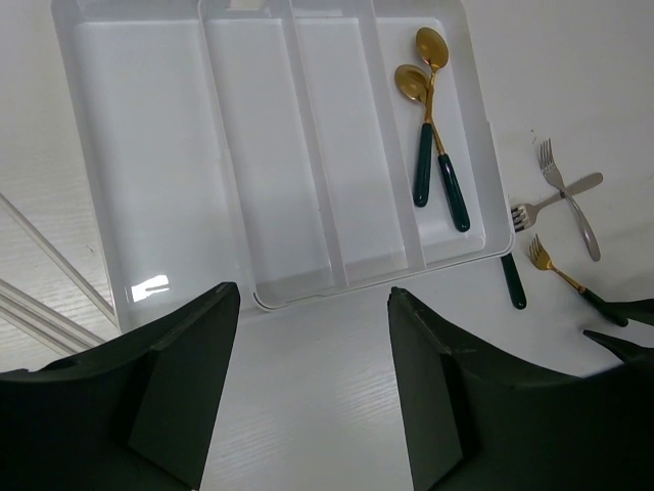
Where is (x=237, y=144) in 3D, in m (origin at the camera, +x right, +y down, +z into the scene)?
(-0.080, -0.094, 0.359)

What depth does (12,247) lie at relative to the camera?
0.307 metres

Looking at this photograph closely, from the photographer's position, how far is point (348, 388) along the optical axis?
388 millimetres

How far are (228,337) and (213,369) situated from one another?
1.9 centimetres

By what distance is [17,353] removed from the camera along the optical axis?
12.04 inches

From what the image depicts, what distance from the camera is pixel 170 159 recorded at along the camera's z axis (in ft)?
1.127

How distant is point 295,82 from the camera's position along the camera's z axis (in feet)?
1.238

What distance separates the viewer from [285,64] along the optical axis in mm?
377

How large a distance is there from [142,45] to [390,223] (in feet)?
0.899

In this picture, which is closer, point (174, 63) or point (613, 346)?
point (174, 63)

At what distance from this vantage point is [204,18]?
0.352 m

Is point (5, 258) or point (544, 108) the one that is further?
point (544, 108)

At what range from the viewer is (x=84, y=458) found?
0.063 m

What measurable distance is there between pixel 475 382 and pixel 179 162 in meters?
0.335

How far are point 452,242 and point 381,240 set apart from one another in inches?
3.23

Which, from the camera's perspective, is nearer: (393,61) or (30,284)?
(30,284)

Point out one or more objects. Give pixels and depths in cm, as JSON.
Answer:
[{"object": "dark-handled utensil", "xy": [513, 281], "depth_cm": 44.5}]

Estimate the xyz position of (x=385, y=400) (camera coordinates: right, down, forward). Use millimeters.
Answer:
(59, 151, 400)
